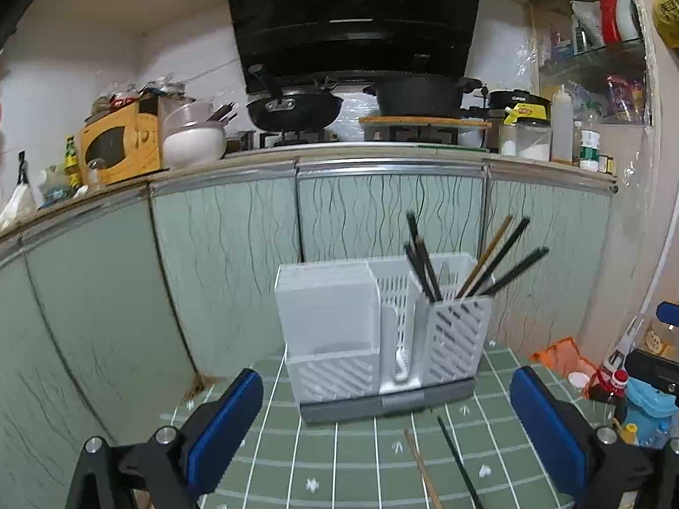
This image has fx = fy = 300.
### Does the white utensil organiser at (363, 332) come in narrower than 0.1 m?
Nope.

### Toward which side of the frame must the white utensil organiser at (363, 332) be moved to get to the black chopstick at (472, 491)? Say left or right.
Right.

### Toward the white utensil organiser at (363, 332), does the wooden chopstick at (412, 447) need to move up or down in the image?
Up.

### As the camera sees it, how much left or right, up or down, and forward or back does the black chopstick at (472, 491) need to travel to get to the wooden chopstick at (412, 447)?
Left 0.061 m / up 0.029 m / forward 0.062 m.

